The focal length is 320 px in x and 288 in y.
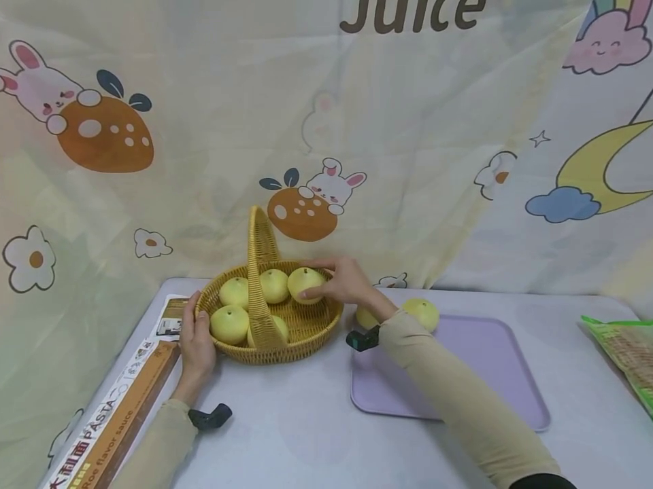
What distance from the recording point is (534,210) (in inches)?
22.42

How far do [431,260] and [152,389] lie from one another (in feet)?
1.89

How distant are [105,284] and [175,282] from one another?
19.0 centimetres

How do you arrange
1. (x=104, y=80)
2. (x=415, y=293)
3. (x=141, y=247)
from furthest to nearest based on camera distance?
(x=415, y=293) → (x=141, y=247) → (x=104, y=80)

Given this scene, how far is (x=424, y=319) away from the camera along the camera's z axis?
563 mm

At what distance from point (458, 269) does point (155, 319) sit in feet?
2.07

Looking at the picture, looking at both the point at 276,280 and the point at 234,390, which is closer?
the point at 234,390

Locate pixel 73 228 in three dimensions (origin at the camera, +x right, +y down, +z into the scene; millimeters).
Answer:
(-373, -26, 445)

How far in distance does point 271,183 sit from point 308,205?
7.6cm

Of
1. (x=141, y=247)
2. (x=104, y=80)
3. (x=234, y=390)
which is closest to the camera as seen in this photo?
(x=104, y=80)

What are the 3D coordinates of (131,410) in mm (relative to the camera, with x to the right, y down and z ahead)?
(-293, 278, 461)

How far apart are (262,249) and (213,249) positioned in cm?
10.4

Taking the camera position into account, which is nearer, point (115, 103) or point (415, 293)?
point (115, 103)

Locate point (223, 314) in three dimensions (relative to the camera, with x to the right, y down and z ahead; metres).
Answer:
(-0.178, 0.134, 0.537)

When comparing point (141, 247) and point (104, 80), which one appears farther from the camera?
point (141, 247)

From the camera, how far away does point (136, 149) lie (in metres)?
0.48

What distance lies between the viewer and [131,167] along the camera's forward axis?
495 mm

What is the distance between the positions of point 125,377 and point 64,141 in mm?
416

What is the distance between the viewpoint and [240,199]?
56.3cm

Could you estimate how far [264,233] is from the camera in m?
0.62

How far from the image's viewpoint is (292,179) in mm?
524

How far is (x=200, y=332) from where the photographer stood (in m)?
0.51

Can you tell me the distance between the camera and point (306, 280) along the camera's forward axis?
567 mm
